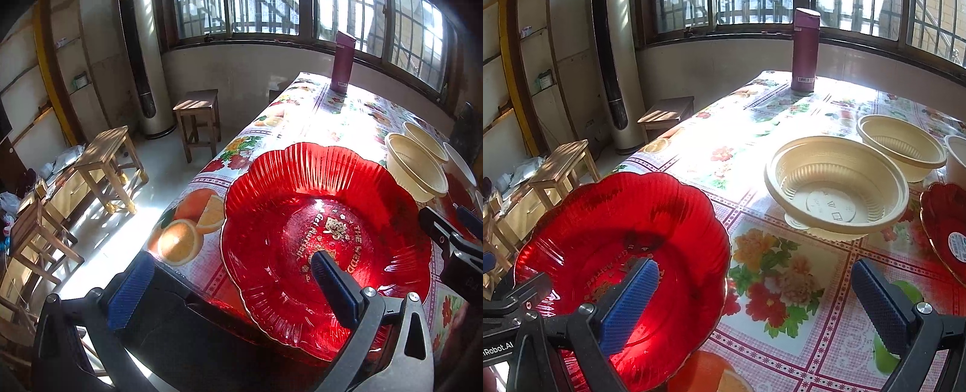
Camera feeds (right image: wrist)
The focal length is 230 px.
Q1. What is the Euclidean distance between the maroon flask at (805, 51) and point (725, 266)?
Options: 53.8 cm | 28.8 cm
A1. 53.8 cm

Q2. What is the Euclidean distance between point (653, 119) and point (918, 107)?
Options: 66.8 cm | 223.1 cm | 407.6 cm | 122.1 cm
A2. 122.1 cm

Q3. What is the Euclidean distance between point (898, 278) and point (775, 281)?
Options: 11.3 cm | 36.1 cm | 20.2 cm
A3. 11.3 cm

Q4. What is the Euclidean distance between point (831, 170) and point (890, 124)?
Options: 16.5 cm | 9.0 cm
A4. 16.5 cm

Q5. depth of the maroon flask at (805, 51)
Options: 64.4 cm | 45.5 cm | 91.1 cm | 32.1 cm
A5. 45.5 cm

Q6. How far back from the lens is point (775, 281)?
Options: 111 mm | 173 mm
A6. 173 mm

